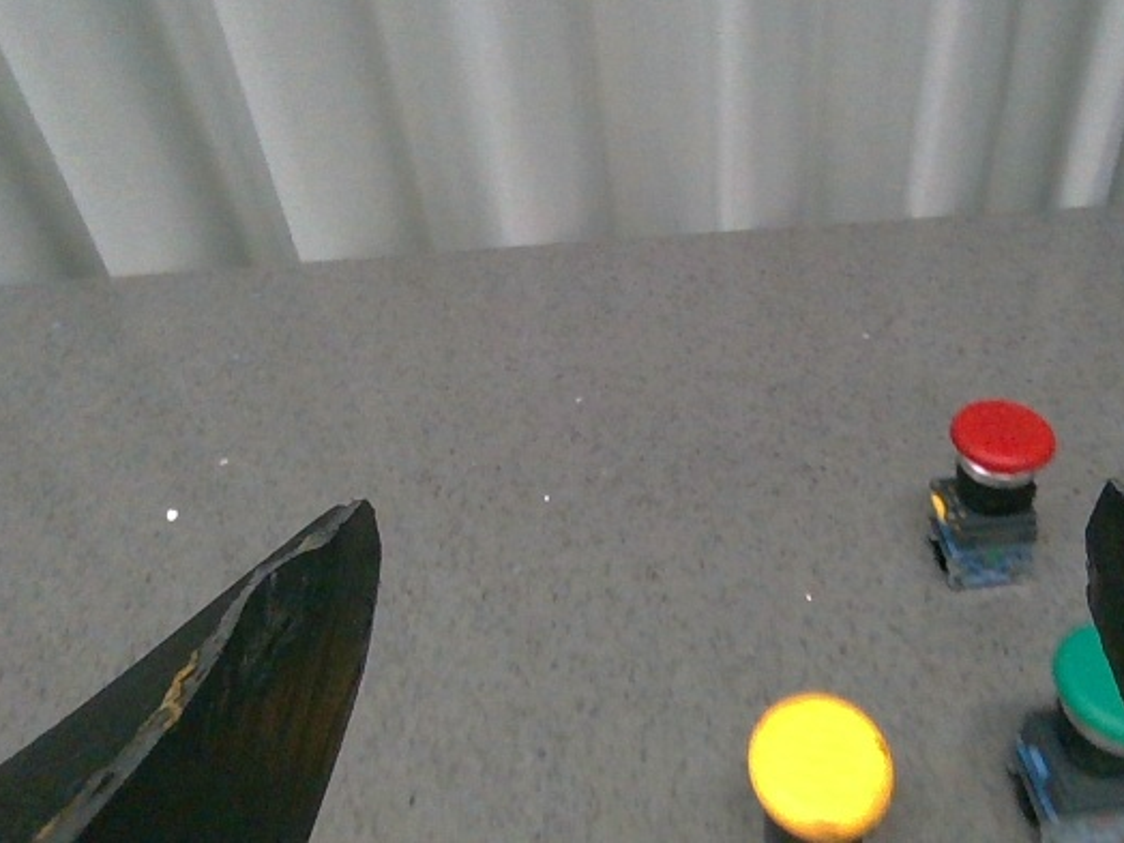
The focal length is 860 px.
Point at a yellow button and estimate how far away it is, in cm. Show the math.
Position in the image: (822, 777)
Opposite edges: (749, 767), (893, 767)
Apparent size = 893 - 749 = 144 px
Actual size ≈ 3.8 cm
Distance = focal length · actual size / apparent size = 860 · 3.8 / 144 = 22.7 cm
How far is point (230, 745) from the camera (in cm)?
6.9
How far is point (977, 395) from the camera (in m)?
0.45
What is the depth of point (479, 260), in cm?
61.1
